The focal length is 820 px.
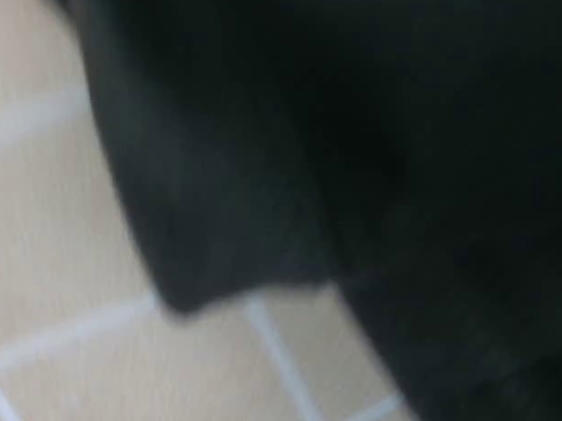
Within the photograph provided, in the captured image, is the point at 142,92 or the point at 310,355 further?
the point at 310,355

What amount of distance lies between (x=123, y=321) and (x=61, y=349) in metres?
0.011

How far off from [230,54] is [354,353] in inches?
2.28

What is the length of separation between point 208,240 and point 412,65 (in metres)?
0.044

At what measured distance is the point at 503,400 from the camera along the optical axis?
144 mm

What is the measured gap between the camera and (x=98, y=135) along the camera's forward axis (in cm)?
13.5

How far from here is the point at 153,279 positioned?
0.141 m

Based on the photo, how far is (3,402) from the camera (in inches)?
5.81

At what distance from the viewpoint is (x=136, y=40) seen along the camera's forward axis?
0.417 feet

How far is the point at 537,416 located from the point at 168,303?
68 mm

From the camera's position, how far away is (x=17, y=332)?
0.145 metres

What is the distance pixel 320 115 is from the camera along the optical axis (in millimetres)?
134

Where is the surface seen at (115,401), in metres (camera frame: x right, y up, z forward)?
(-0.028, -0.033, 0.149)

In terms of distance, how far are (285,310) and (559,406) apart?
0.170 feet

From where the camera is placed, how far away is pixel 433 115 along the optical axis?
0.134 meters

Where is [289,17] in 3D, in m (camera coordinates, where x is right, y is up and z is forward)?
(0.001, 0.031, 0.132)

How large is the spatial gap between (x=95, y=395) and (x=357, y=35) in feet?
0.249

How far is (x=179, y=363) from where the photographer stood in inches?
5.82

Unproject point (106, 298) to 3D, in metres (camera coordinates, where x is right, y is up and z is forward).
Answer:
(-0.029, -0.015, 0.145)
